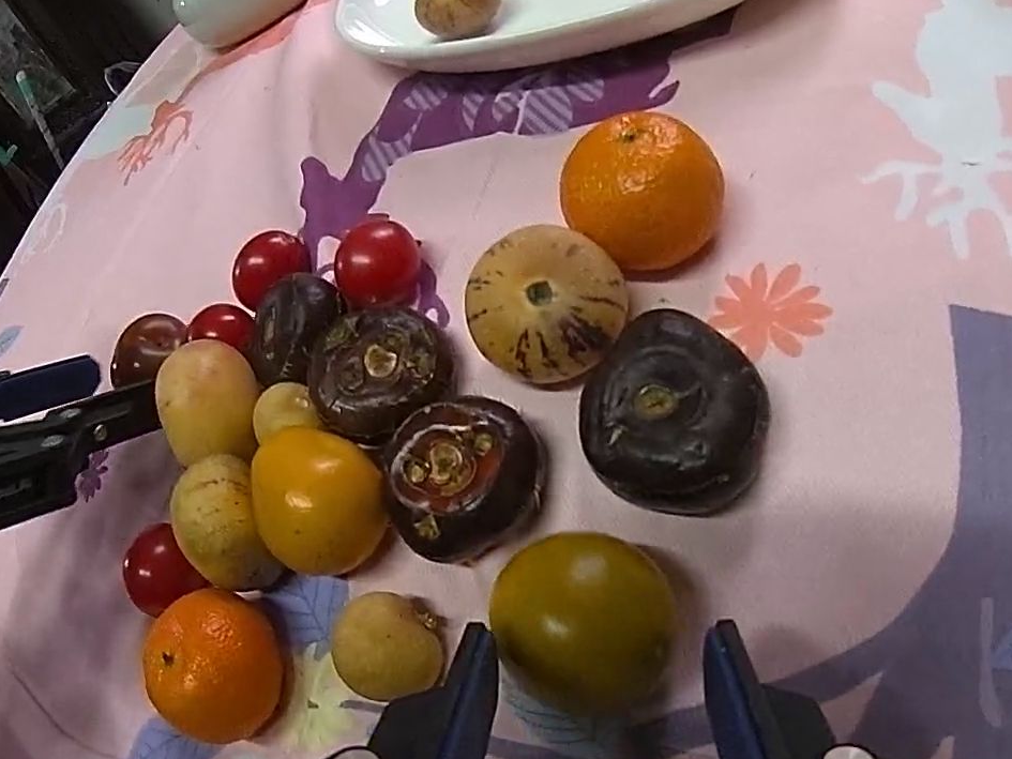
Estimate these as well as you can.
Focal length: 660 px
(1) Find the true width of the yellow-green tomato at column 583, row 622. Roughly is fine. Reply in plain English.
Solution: The yellow-green tomato at column 583, row 622 measures 4 centimetres across.
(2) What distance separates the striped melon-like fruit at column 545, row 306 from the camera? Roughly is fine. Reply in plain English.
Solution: The picture puts the striped melon-like fruit at column 545, row 306 at a depth of 16 centimetres.
